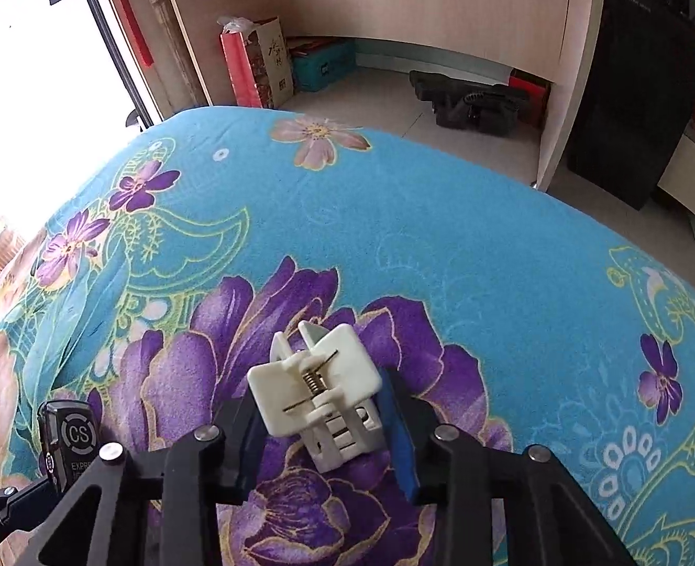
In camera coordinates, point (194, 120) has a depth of 10.4 inches.
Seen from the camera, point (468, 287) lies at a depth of 5.7 inches.
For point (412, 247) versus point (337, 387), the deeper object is point (412, 247).
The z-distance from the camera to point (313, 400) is 3.5 inches.
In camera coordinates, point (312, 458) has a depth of 4.4 inches.
